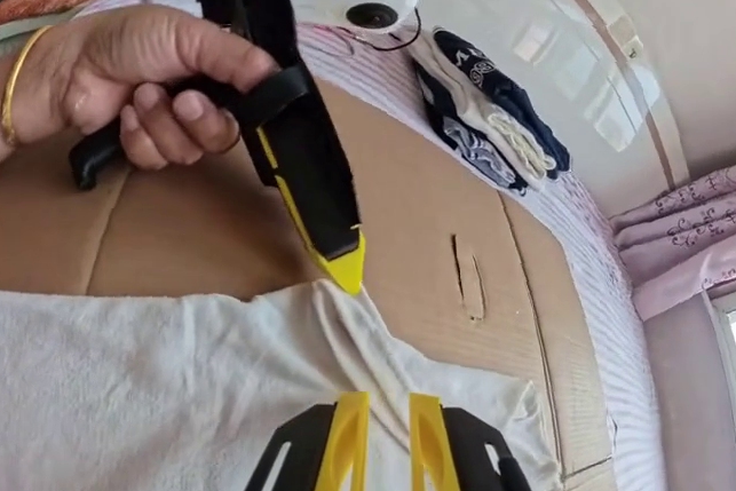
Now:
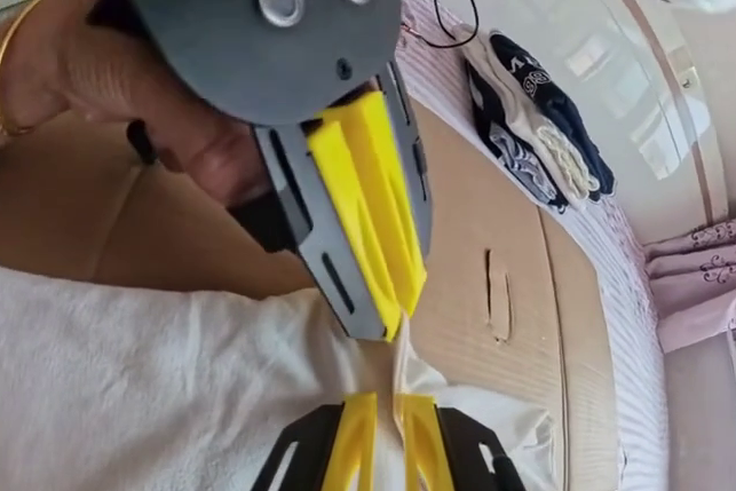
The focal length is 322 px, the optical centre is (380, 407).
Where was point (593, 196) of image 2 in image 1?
[551, 174]
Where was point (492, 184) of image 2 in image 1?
[451, 174]
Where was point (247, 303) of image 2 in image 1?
[236, 303]
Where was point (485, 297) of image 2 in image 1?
[456, 278]
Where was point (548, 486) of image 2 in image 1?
[542, 456]
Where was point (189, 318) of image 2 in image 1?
[183, 319]
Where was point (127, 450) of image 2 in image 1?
[135, 449]
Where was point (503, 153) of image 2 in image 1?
[458, 145]
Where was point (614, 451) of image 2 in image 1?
[603, 419]
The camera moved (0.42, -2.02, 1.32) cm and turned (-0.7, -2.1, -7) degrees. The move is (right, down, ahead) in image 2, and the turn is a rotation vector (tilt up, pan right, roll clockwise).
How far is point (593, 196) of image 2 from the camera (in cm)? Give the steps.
Match in image 1: (551, 174)
Lens distortion: too large to triangulate
Depth by eye ≈ 61.8 cm
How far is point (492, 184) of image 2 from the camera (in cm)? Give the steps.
Match in image 1: (451, 174)
Lens distortion: too large to triangulate
Depth by eye ≈ 47.3 cm
